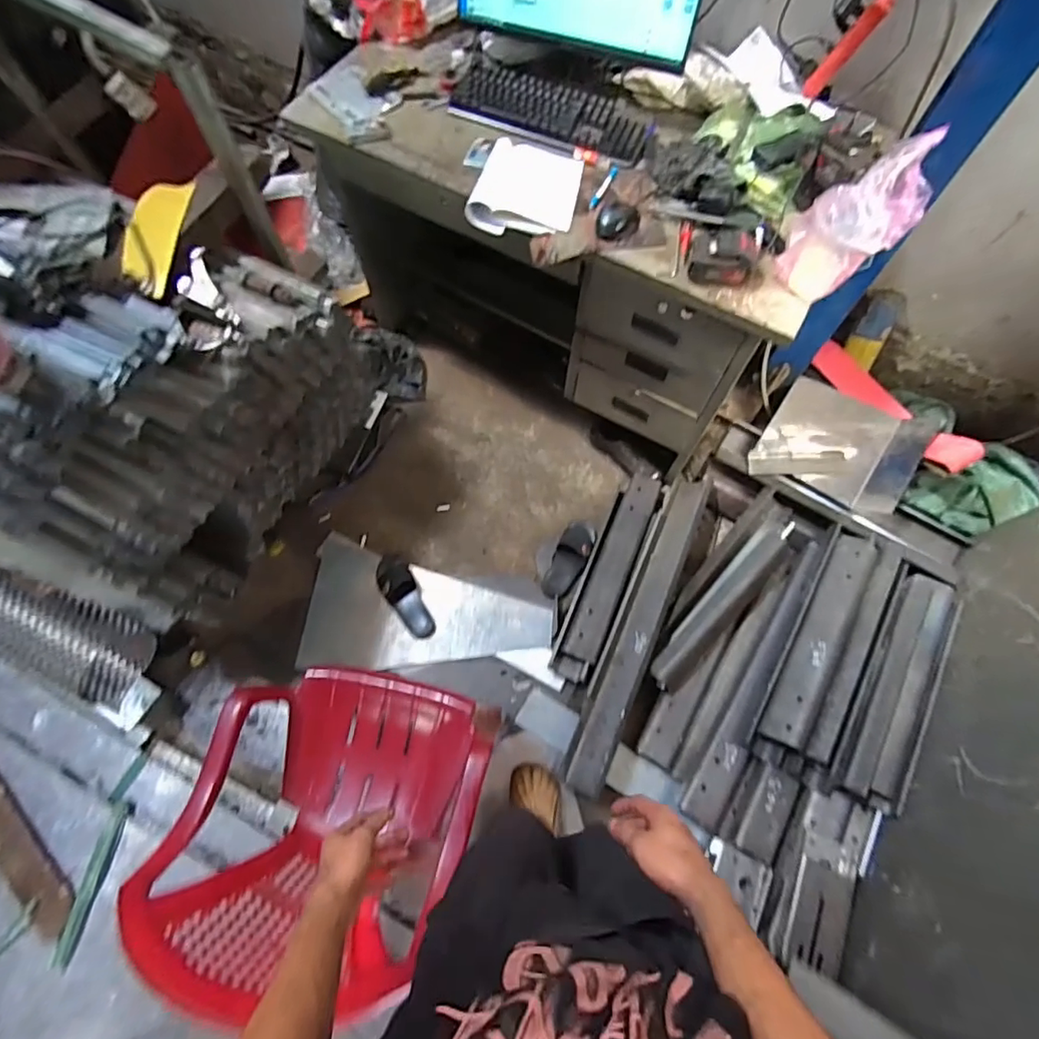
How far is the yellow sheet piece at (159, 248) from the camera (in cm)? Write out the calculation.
Endpoints: (191, 181), (156, 300)
Actual size: about 24.1 cm
Size in the image = sqrt((191 - 156)^2 + (300 - 181)^2) = 124 px
Focal length: about 560 px
Depth = focal length * actual size / size in the image = 560 * 24.1 / 124 = 108.8 cm
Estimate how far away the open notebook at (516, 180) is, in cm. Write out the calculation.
Endpoints: (477, 179), (575, 210)
Actual size: about 20.9 cm
Size in the image = sqrt((575 - 477)^2 + (210 - 179)^2) = 103 px
Depth = focal length * actual size / size in the image = 560 * 20.9 / 103 = 113.6 cm
